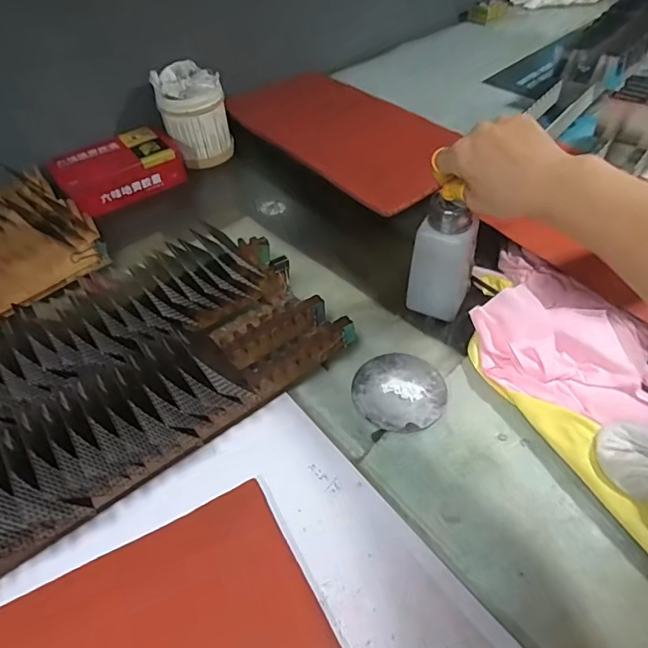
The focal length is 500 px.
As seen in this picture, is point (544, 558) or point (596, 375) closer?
point (544, 558)

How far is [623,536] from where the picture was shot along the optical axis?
364 mm

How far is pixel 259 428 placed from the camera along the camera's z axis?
442 mm

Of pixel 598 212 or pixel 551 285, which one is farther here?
pixel 551 285

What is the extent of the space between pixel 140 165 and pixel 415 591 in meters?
0.62

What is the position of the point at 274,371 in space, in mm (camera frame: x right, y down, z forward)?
(-43, 41, 428)

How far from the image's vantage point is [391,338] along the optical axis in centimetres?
51.2

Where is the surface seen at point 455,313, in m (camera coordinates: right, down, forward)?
(0.134, -0.011, 0.505)

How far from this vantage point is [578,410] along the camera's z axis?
42.0 centimetres

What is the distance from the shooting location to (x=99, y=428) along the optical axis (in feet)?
1.15

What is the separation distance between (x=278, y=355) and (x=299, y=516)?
13.0cm

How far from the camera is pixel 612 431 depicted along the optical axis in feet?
1.31

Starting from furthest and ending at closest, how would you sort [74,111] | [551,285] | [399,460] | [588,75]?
[74,111] → [588,75] → [551,285] → [399,460]

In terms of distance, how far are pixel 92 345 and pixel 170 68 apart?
49.9 centimetres

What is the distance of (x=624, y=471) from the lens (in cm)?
37.5

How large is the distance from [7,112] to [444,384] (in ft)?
4.04

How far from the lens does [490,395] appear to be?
45.5 centimetres

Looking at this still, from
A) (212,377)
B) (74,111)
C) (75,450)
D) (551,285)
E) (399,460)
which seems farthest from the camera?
(74,111)

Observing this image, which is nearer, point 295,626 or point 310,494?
point 295,626

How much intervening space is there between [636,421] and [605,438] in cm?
3.1

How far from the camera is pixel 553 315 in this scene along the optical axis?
1.545ft

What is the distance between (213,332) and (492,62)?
0.76m

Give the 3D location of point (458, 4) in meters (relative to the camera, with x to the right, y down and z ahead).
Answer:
(0.351, -0.834, 1.294)
